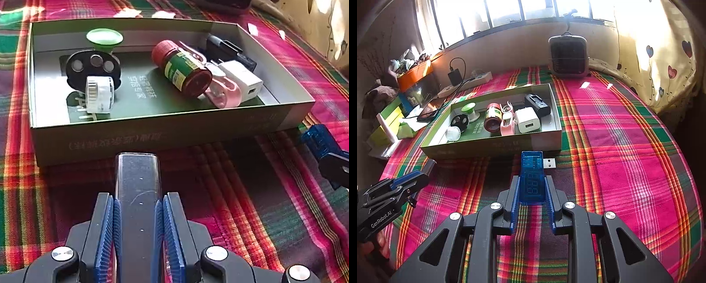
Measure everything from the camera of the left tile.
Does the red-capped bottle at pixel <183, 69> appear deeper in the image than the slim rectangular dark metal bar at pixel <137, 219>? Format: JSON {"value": true}
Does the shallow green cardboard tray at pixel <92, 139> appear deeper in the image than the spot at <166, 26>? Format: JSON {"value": false}
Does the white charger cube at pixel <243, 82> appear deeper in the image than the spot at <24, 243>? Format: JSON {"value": true}
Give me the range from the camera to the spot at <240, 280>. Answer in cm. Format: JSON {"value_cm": 7}
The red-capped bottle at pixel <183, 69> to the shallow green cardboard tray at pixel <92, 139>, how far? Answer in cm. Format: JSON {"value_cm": 11}
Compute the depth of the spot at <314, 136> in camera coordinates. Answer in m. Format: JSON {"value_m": 0.20}
